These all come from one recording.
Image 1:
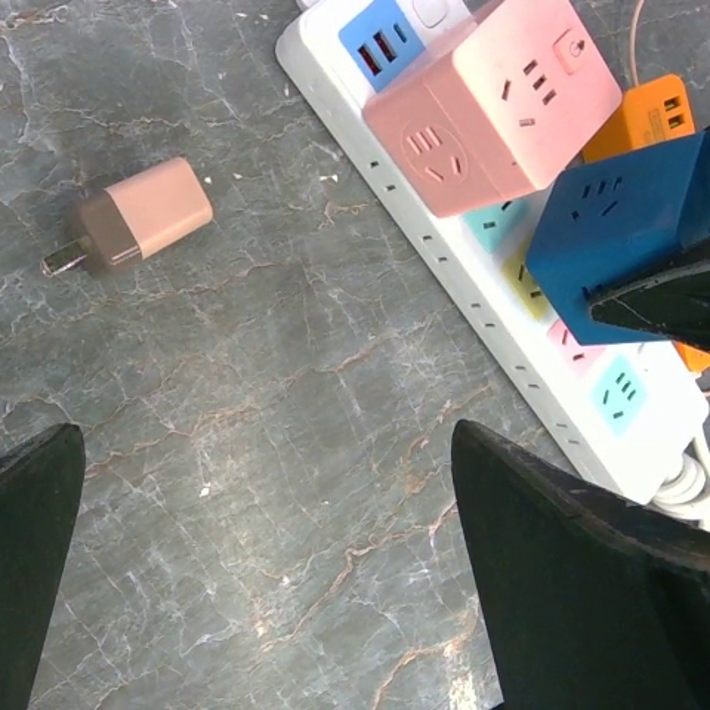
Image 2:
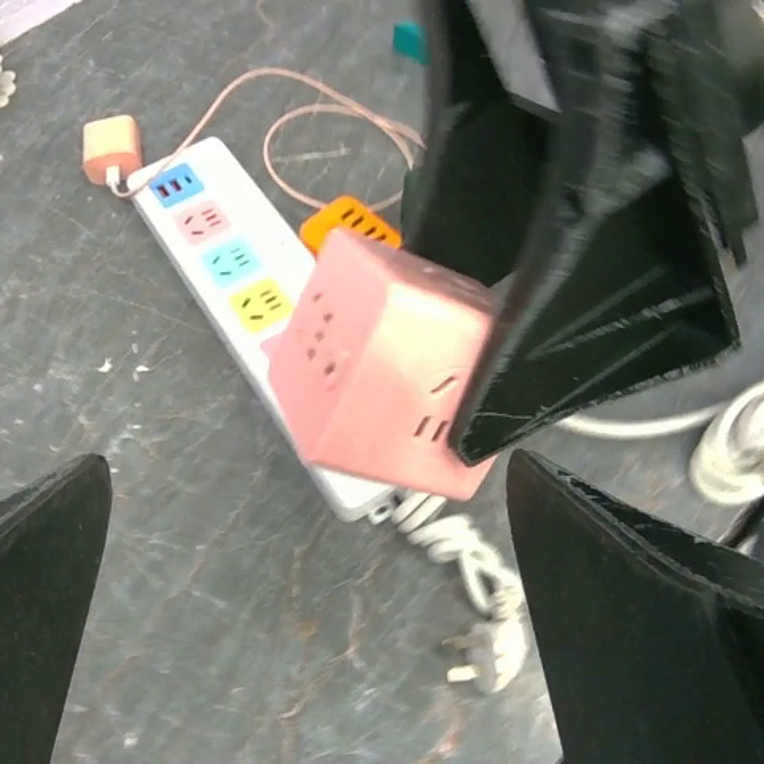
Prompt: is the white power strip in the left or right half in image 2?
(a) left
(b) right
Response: a

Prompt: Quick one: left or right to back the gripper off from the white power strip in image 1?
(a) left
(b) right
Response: a

